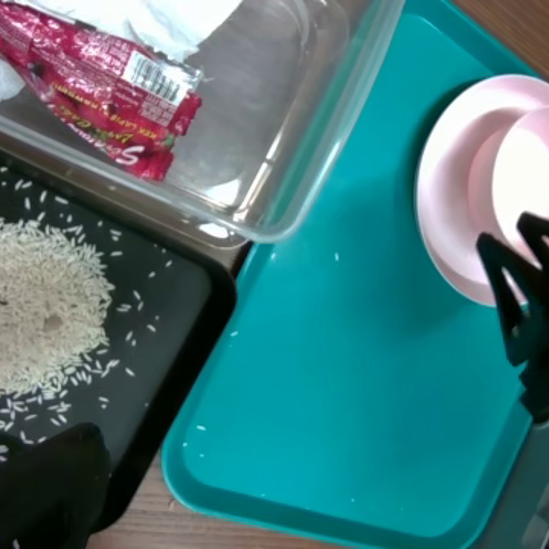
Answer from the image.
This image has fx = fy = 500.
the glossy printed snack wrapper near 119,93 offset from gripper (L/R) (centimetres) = left: 12.6
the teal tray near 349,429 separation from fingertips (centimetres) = 31.8
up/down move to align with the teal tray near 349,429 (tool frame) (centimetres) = down: 21.5
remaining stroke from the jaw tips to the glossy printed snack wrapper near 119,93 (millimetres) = 218
